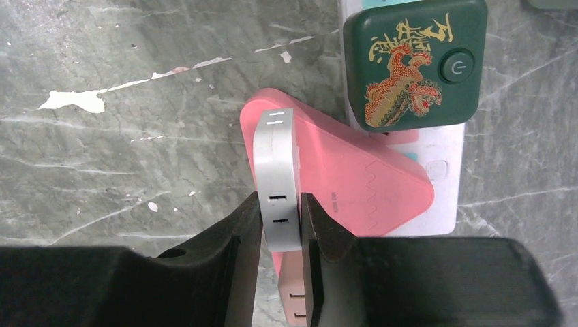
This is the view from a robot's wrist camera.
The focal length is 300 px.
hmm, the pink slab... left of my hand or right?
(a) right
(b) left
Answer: (a) right
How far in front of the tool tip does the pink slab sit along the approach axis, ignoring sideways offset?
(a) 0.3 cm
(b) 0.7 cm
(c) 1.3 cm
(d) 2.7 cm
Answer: (d) 2.7 cm
